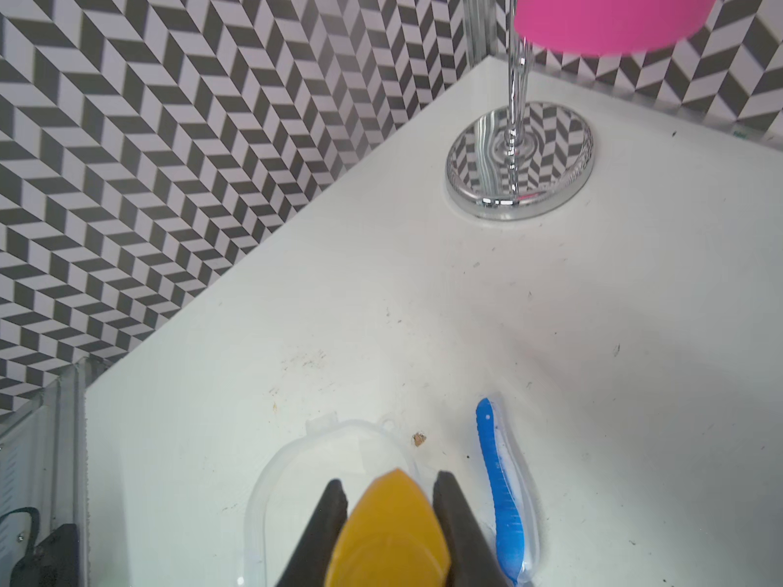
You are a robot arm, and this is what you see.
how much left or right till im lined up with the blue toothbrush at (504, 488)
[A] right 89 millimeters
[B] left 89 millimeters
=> A
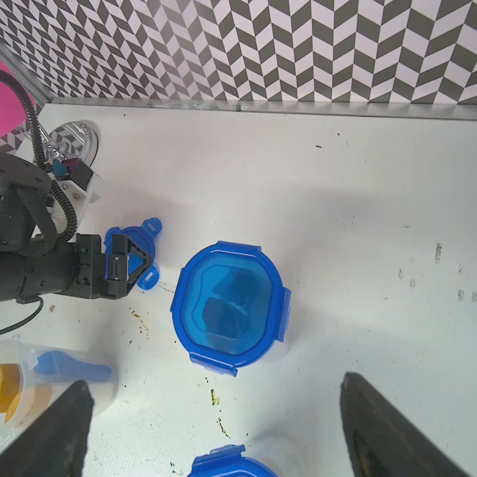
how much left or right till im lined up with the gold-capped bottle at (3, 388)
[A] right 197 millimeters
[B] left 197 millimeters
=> B
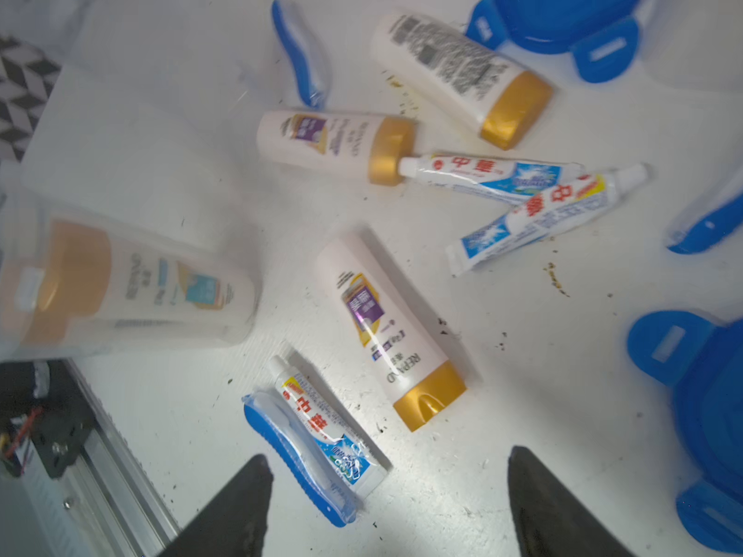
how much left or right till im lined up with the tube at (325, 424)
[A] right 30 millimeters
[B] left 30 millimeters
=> B
